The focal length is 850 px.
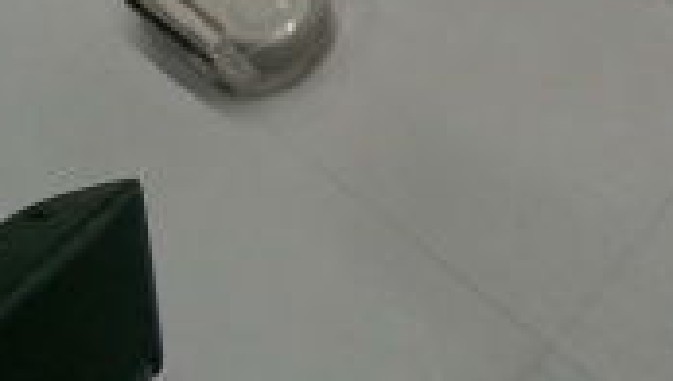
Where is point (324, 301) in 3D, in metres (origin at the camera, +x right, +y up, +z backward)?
(-0.002, -0.026, -0.203)

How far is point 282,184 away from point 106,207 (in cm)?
13.6

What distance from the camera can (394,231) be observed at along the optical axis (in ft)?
0.672

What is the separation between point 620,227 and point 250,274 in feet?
0.292

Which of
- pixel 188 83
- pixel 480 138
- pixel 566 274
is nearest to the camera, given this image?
pixel 566 274

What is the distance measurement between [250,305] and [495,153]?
6.9 centimetres

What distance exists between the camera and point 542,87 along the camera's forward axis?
210mm

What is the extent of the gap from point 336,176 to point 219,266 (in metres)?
0.036

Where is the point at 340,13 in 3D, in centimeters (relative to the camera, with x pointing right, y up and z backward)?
(0.2, 5.0, -24.0)

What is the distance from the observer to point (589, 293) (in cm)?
18.3

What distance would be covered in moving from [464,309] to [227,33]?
9.5 centimetres

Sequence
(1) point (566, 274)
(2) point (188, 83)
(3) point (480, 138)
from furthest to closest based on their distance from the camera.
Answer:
(2) point (188, 83) → (3) point (480, 138) → (1) point (566, 274)

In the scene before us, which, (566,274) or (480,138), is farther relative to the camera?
(480,138)

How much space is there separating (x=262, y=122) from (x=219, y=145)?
0.013m

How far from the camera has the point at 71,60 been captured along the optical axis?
0.261 meters

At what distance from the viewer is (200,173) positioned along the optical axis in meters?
0.230

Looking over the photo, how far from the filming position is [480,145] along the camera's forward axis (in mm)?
208

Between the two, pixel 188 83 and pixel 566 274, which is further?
pixel 188 83

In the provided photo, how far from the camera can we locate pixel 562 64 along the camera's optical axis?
21.1cm

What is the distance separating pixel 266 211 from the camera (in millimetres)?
218

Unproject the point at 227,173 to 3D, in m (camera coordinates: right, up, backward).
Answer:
(-0.027, 0.005, -0.227)

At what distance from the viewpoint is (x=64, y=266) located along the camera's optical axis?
0.078 metres
